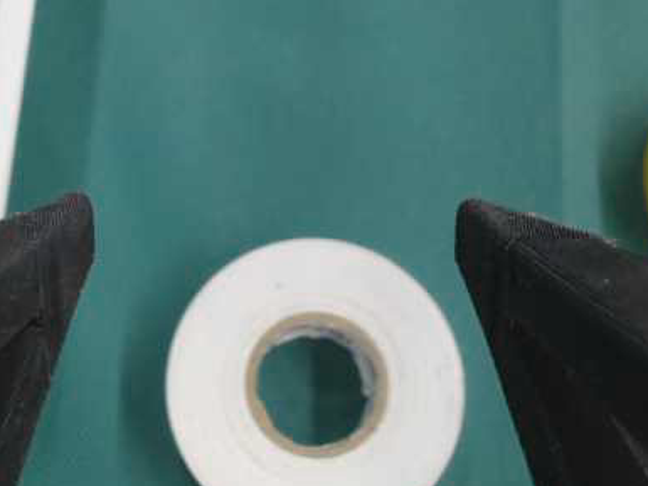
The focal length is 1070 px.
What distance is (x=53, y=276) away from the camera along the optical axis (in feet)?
0.47

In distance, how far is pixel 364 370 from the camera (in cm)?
29.1

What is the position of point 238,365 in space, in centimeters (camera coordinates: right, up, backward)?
(-2.2, -3.1, -27.4)

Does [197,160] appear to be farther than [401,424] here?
Yes

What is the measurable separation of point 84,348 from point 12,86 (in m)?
0.07

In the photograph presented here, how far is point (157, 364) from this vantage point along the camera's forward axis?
0.29m

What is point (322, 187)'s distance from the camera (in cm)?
30.9

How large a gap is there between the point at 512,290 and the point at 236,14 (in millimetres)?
199

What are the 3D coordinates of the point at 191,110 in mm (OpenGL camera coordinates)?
(-39, 39, -310)

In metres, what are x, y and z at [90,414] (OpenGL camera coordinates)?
(-0.062, -0.046, -0.285)

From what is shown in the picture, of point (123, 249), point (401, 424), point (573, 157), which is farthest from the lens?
point (573, 157)

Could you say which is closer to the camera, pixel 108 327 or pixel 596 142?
pixel 108 327

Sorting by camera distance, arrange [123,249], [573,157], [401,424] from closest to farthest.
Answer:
[401,424] < [123,249] < [573,157]

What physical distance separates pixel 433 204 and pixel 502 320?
0.540 feet

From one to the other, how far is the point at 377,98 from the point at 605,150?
0.227ft

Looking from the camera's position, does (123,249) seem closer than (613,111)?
Yes

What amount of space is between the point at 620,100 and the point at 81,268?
0.708 feet

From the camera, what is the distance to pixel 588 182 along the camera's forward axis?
1.049ft

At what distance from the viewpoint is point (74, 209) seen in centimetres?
15.3

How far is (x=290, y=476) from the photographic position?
0.27 metres

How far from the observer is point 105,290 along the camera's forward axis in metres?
0.29

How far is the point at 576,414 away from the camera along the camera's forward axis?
5.29 inches

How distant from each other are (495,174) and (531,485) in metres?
0.09
